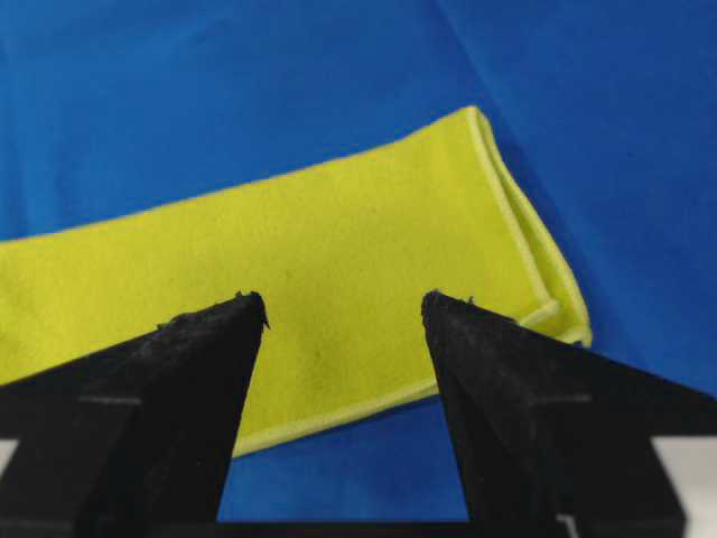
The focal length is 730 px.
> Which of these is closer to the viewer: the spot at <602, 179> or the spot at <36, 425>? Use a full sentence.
In this photo, of the spot at <602, 179> and the spot at <36, 425>, the one closer to the camera is the spot at <36, 425>.
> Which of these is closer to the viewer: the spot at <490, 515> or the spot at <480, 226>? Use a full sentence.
In this photo, of the spot at <490, 515> and the spot at <480, 226>, the one closer to the camera is the spot at <490, 515>.
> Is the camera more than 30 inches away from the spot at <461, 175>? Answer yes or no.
no
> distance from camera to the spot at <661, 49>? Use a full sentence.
Seen from the camera, the spot at <661, 49> lies at a depth of 16.8 inches.
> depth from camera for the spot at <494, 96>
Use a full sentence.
Seen from the camera, the spot at <494, 96> lies at a depth of 16.5 inches.
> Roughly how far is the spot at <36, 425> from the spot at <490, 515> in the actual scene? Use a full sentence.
Measured in 3D, the distance from the spot at <36, 425> to the spot at <490, 515> is 2.8 inches.
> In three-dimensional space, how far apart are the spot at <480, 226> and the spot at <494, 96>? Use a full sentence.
Measured point to point, the spot at <480, 226> and the spot at <494, 96> are 4.0 inches apart.
